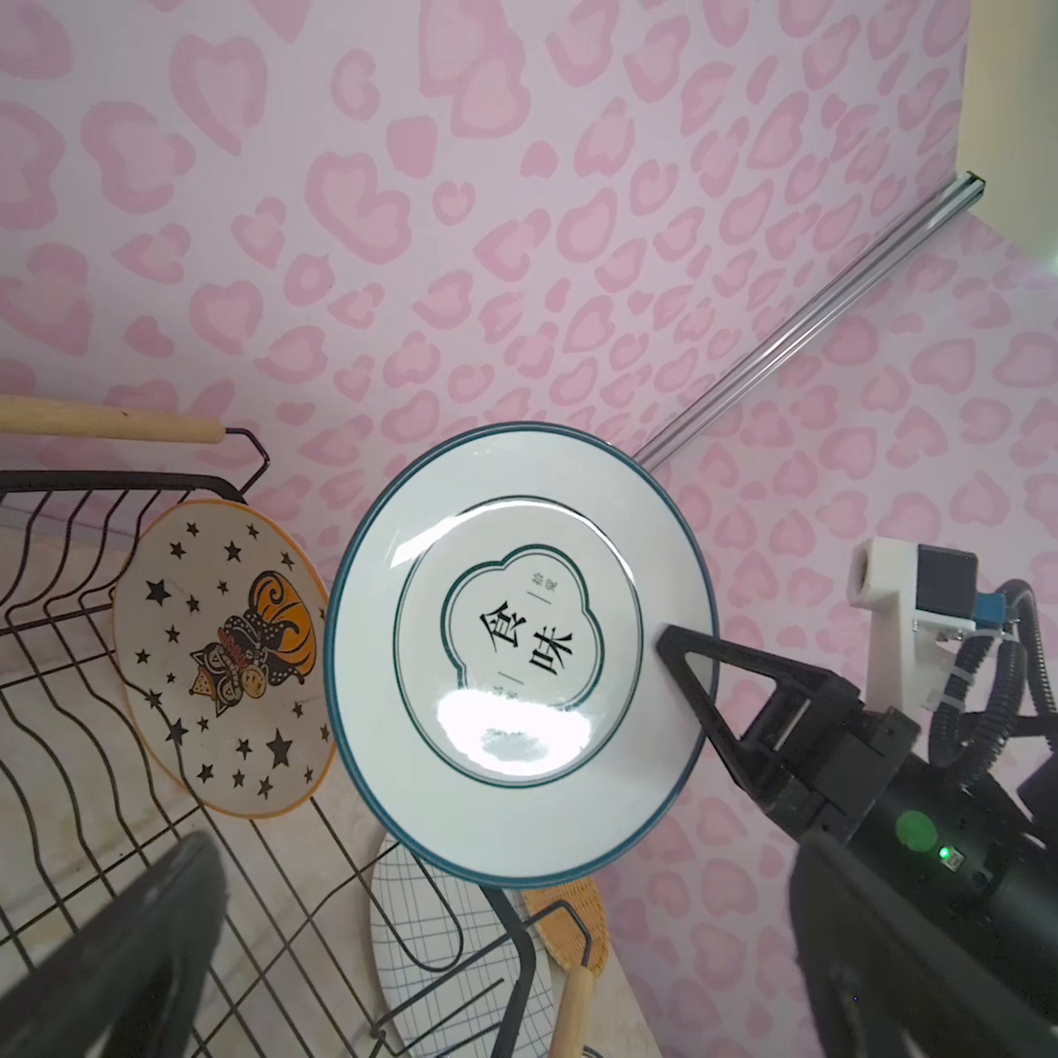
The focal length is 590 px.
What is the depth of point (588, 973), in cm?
39.4
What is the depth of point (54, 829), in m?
0.387
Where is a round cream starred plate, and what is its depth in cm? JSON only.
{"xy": [219, 604], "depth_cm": 44.3}
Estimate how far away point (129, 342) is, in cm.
46.8
